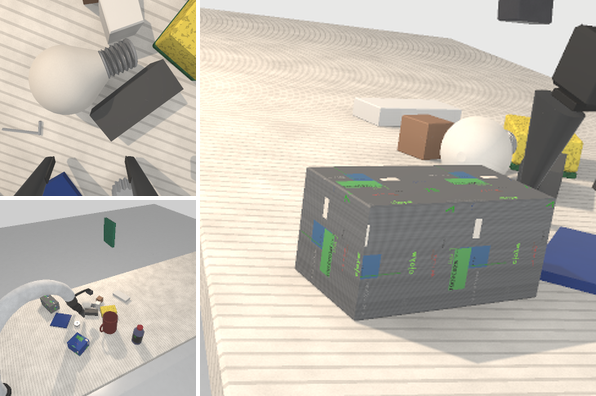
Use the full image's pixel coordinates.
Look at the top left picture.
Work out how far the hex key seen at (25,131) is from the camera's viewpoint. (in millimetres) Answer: approx. 140 millimetres
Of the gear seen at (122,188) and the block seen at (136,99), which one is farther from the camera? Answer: the gear
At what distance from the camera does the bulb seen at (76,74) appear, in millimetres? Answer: approx. 77 millimetres
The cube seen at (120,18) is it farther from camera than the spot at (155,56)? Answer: no
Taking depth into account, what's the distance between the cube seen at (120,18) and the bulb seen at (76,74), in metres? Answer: approx. 0.061 metres
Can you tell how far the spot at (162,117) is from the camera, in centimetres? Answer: approx. 13.6 centimetres
